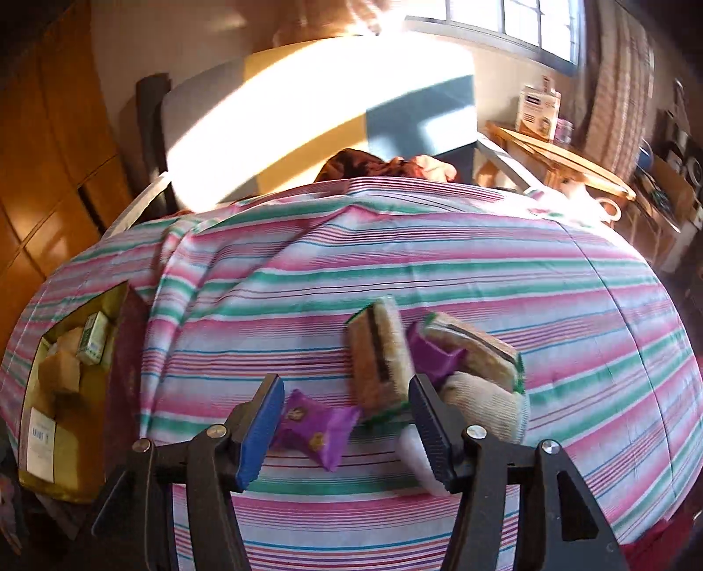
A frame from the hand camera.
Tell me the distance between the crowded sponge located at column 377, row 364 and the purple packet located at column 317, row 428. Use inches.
They're about 2.7 inches apart.
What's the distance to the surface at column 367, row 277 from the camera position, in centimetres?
I'd say 30.9 centimetres.
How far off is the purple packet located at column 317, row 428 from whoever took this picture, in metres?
Maybe 0.175 metres.
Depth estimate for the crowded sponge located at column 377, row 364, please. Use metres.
Looks like 0.205 metres.
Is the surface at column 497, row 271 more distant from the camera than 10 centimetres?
Yes.
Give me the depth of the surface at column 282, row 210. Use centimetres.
Roughly 36.0 centimetres from the viewpoint.
